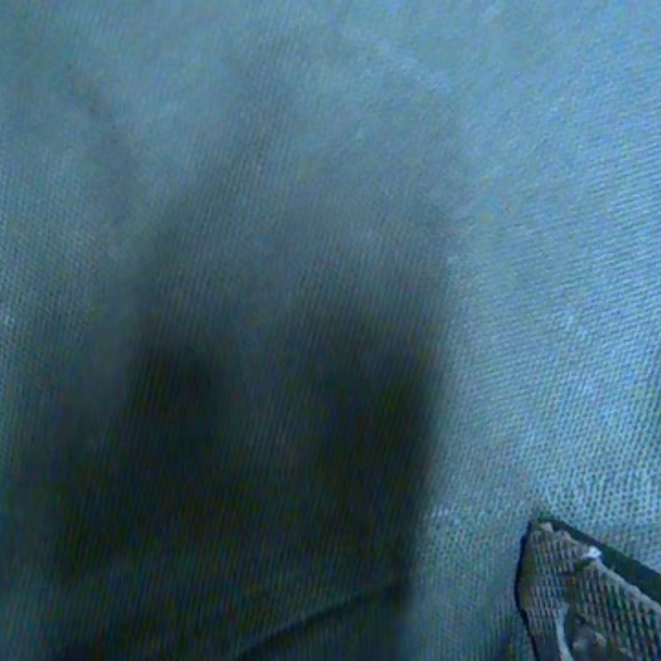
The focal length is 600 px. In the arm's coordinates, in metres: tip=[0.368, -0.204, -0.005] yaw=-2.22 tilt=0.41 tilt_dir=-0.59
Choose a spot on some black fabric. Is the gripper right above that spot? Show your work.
Black fabric: at (263, 291)
Going straight down, the gripper lands at: (237, 538)
Offset right in the image ~ 0.004 m
Offset up in the image ~ 0.041 m
Image right, in the arm's axes = (cos(yaw), sin(yaw)) = (cos(-2.22), sin(-2.22)) = (-0.605, -0.797)
Image up, in the arm's axes = (-sin(yaw), cos(yaw)) = (0.797, -0.605)
Move = offset right * image right + offset up * image up = 0.004 * (-0.605, -0.797) + 0.041 * (0.797, -0.605) = (0.030, -0.028) m
Goal = tip + move = (0.368, -0.204) + (0.030, -0.028) = (0.398, -0.232) m
Length of the move = sqrt(0.030**2 + (-0.028)**2) = 0.041 m
Lined up (within 0.02 m)? 0.041 >= 0.02, so no
